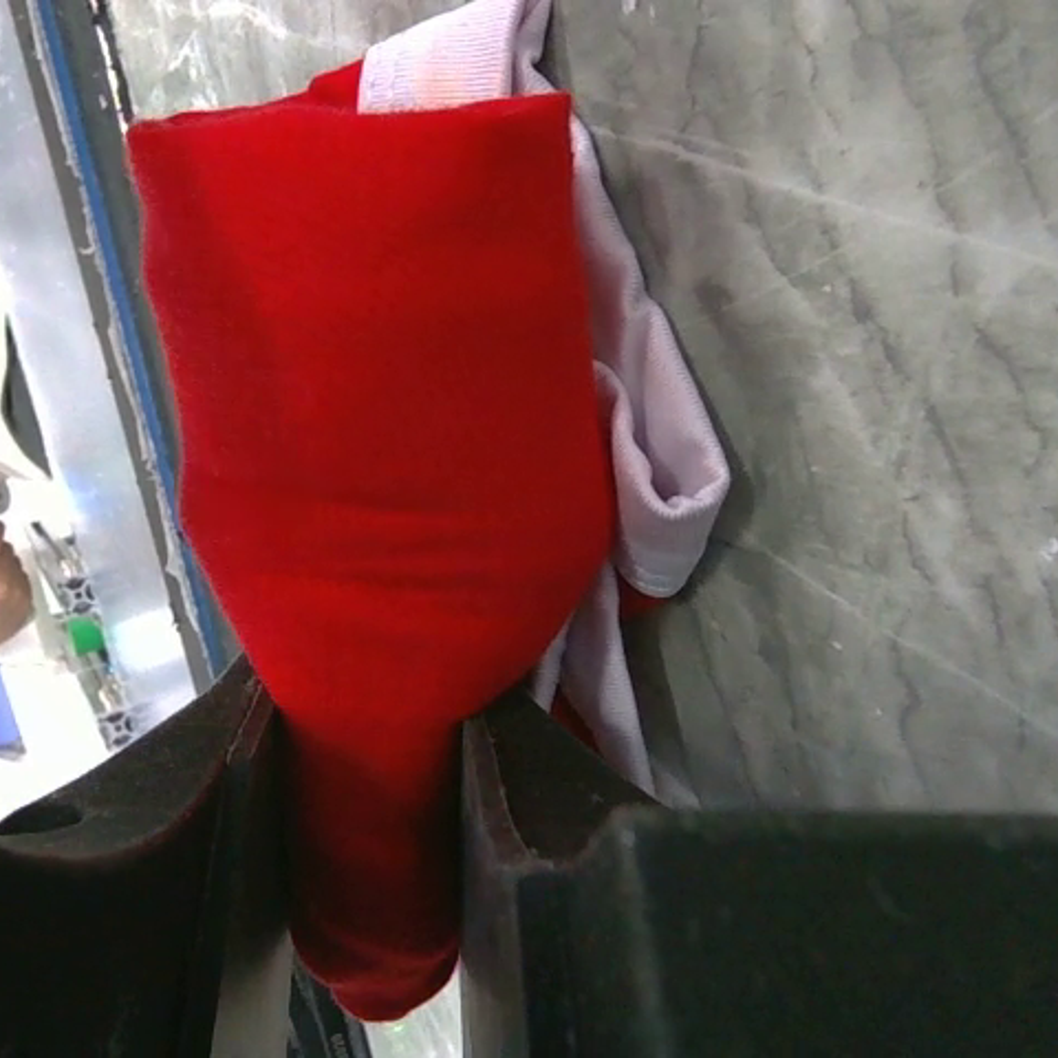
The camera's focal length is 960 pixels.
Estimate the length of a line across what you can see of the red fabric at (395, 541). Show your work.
Actual span ≈ 11.3 cm
Opposite edges: (343, 70), (445, 979)
Apparent span = √((445 − 343)² + (979 − 70)²) = 915 px
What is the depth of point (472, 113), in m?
0.081
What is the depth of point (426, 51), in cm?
11.0
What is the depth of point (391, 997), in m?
0.115
